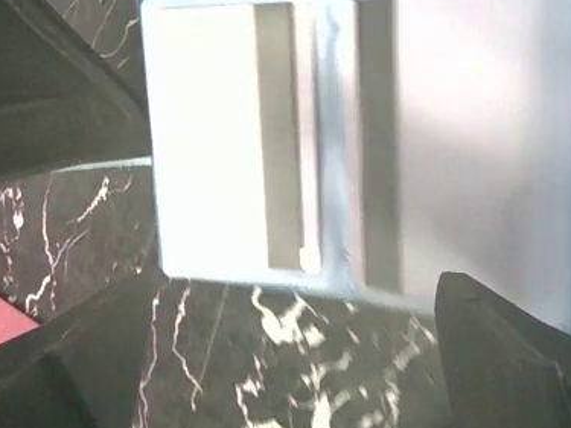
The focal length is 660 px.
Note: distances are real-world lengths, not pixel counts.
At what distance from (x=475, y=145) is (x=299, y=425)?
0.430 feet

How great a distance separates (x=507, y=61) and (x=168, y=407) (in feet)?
0.65

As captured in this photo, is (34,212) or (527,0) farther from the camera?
(34,212)

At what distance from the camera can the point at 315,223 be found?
0.21 metres

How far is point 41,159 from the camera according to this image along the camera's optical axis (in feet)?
0.69

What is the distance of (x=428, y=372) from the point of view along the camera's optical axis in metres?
0.22

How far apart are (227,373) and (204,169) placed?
0.09 metres

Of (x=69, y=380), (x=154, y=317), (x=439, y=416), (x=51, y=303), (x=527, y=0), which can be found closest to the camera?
(x=69, y=380)

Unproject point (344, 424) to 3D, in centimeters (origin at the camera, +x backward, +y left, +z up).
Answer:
(-23.9, -2.2, -7.6)

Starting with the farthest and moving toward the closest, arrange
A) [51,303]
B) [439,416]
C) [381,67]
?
[51,303], [439,416], [381,67]

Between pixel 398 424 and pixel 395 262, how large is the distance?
67 mm

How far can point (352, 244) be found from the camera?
0.663ft

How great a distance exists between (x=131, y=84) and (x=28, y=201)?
0.08 metres

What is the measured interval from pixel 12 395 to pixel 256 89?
5.47 inches

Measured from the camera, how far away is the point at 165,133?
0.733 ft

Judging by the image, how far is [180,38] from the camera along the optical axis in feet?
0.69

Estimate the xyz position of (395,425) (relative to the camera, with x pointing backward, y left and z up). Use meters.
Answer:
(-0.229, -0.038, -0.073)

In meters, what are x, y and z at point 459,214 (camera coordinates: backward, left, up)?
(-0.181, -0.048, 0.000)

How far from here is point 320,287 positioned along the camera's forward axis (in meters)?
0.21

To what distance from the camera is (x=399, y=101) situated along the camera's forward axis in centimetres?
18.2

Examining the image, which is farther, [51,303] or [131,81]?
[51,303]

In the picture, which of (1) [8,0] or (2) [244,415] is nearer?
(1) [8,0]

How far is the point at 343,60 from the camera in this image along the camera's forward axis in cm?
18.8
